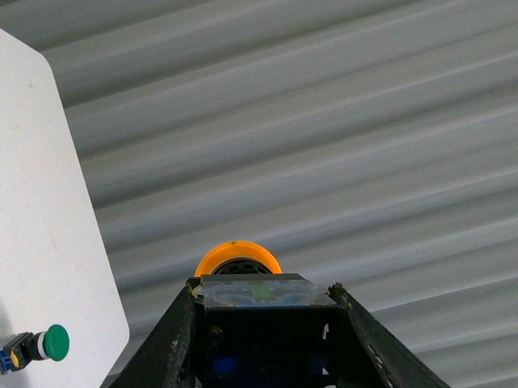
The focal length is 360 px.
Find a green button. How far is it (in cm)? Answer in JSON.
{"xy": [55, 343], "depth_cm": 37.0}
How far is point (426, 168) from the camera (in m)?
0.880
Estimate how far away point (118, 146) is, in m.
0.842
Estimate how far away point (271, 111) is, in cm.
85.0
